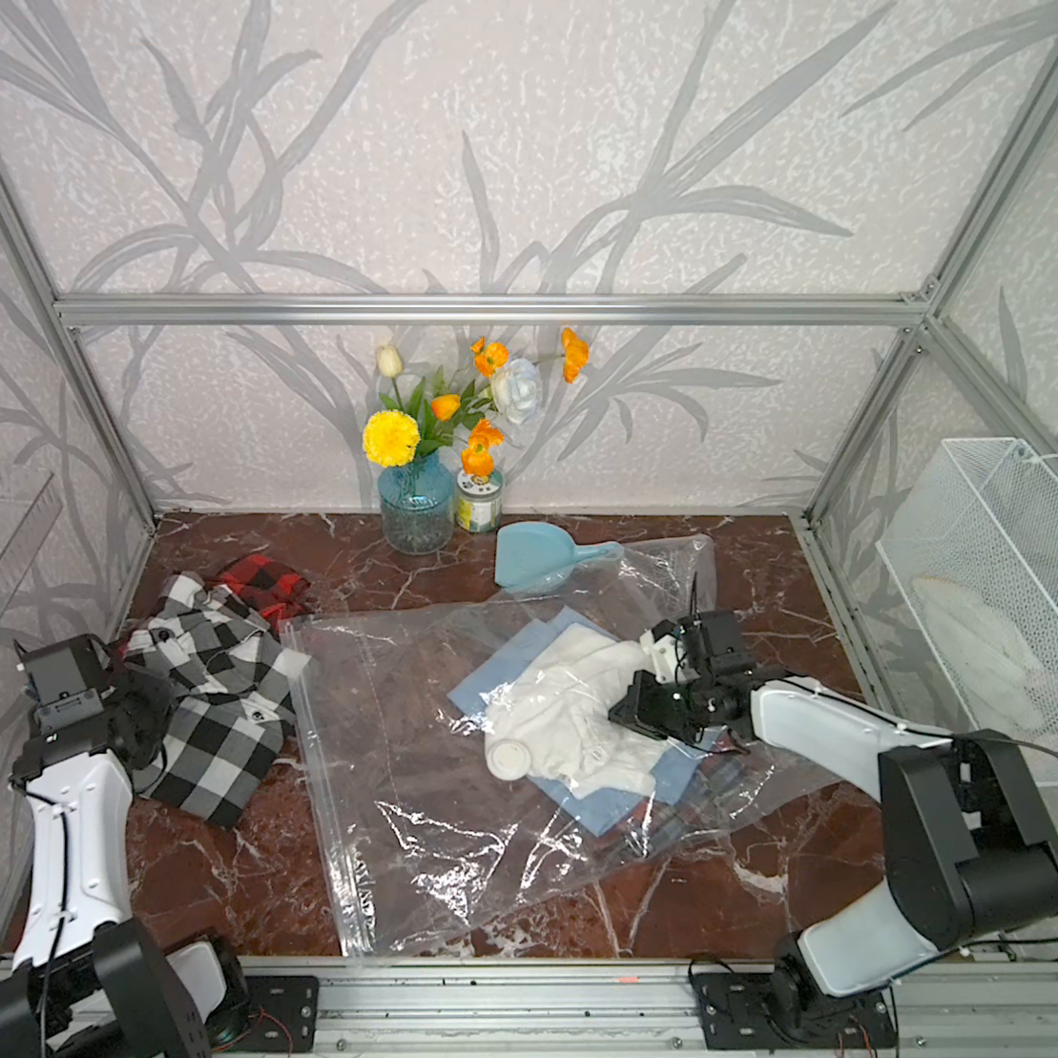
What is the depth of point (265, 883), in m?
0.844
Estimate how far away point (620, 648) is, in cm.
99.3
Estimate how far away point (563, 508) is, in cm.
126.9
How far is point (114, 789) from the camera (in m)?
0.556
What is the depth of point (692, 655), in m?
0.782
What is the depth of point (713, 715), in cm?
71.6
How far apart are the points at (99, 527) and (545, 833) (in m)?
0.837
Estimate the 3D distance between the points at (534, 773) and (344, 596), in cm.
42.7
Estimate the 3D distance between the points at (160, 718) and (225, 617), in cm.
24.3
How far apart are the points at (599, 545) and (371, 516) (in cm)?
39.8
